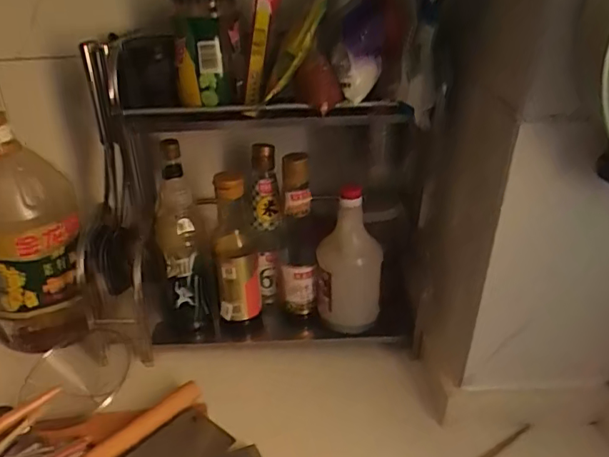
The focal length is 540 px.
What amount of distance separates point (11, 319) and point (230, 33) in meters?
0.500

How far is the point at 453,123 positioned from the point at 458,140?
2.4 centimetres

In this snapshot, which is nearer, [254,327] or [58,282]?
[58,282]

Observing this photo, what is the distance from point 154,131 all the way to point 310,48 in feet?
0.703

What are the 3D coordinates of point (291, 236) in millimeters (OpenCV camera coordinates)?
(-21, 13, 854)

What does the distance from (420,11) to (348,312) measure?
0.390 meters

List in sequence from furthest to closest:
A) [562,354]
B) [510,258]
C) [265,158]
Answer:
[265,158] → [562,354] → [510,258]

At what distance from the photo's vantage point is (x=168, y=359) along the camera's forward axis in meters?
0.769

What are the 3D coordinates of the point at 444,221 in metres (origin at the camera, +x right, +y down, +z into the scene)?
(0.189, -0.010, 0.751)

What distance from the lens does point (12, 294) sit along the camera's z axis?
0.717 meters

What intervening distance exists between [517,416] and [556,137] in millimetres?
366

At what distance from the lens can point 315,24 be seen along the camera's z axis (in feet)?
1.952

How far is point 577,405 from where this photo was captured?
0.678m

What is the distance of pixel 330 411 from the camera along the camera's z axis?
730mm

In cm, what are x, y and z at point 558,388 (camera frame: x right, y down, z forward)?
(30.7, 19.4, 67.1)

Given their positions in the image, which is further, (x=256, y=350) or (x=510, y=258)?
(x=256, y=350)

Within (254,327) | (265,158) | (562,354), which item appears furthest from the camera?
(254,327)

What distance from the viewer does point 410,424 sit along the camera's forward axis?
704 mm

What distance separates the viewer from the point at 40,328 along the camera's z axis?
76.4 cm

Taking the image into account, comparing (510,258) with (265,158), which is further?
(265,158)

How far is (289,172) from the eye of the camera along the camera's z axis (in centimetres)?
69.1

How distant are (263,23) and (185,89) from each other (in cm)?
12.7

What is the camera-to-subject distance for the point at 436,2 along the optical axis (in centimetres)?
56.9
